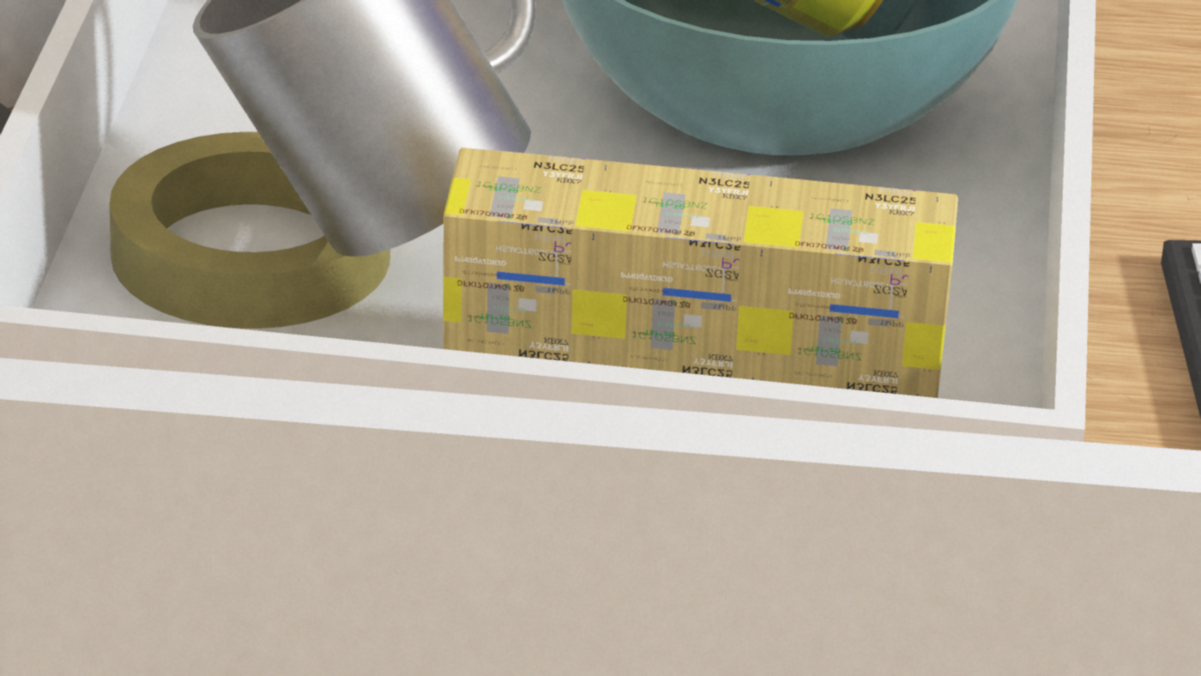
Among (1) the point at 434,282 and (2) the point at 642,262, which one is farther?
(1) the point at 434,282

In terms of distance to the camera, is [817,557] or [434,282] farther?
[434,282]

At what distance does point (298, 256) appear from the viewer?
1540mm

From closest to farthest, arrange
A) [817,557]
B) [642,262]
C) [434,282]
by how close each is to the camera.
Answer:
[817,557] → [642,262] → [434,282]

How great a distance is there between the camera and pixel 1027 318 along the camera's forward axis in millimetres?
1571

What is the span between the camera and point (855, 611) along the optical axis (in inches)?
43.89

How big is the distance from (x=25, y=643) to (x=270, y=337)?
27.8 centimetres

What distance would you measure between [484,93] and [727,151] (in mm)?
188

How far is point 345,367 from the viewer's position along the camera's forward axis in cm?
139.7

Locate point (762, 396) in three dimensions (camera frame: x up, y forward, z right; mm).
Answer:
(-20, 1384, 54)

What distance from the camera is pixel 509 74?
171.7cm

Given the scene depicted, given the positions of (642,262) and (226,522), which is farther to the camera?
(642,262)

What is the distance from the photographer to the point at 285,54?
58.03 inches

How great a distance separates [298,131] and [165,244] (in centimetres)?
8.4

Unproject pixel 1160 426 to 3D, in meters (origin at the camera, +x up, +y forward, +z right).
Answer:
(-0.033, 1.517, 0.207)

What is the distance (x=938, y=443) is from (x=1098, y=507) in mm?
46

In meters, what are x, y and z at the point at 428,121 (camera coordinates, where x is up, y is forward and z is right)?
(0.079, 1.490, -0.062)

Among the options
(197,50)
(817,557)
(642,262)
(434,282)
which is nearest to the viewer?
(817,557)

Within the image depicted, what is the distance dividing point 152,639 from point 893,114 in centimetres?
57.0

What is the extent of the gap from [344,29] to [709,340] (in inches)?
6.76

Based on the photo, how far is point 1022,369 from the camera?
1541mm

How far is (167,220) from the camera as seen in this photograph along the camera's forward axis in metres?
1.60

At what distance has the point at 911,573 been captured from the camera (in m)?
1.11
